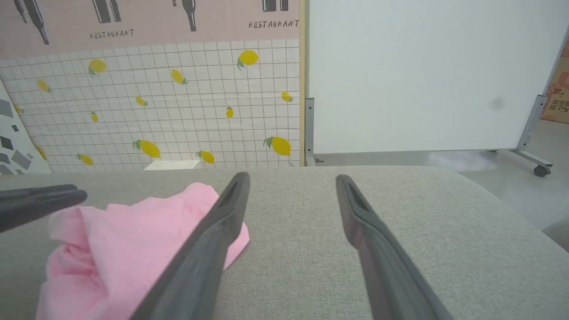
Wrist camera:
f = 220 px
Prompt: depth check: the wheeled whiteboard at pixel (422,75) vs the garment at pixel (128,240), which is farther
[A] the wheeled whiteboard
[B] the garment
Response: [A] the wheeled whiteboard

Prompt: depth check: the spot at pixel (518,257) vs the spot at pixel (306,130), which is farther
[A] the spot at pixel (518,257)
[B] the spot at pixel (306,130)
Response: [B] the spot at pixel (306,130)

Prompt: depth check: the spot at pixel (468,239) vs the spot at pixel (378,58), which is farther
[A] the spot at pixel (378,58)
[B] the spot at pixel (468,239)
Response: [A] the spot at pixel (378,58)

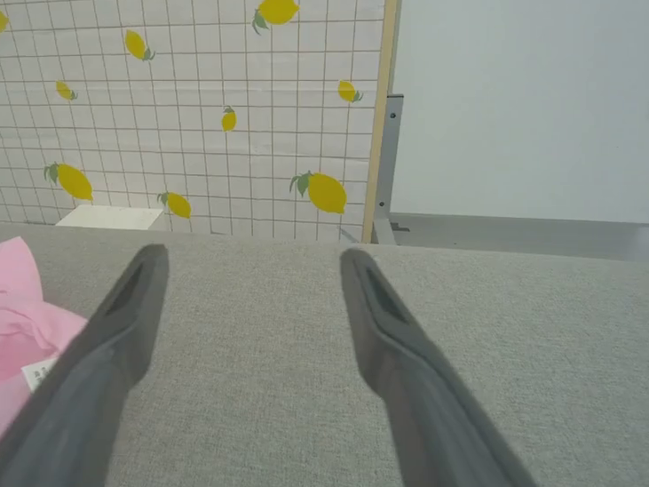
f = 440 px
Prompt: depth check: the spot at pixel (138,122) vs the spot at pixel (309,339), which is farther
[A] the spot at pixel (309,339)
[B] the spot at pixel (138,122)
Response: [B] the spot at pixel (138,122)

Prompt: depth check: the spot at pixel (192,3) vs the spot at pixel (269,336), which is farther
[A] the spot at pixel (269,336)
[B] the spot at pixel (192,3)
Response: [B] the spot at pixel (192,3)

Prompt: depth check: the spot at pixel (201,11) vs the spot at pixel (533,249), which is farther
[A] the spot at pixel (201,11)
[B] the spot at pixel (533,249)
Response: [B] the spot at pixel (533,249)

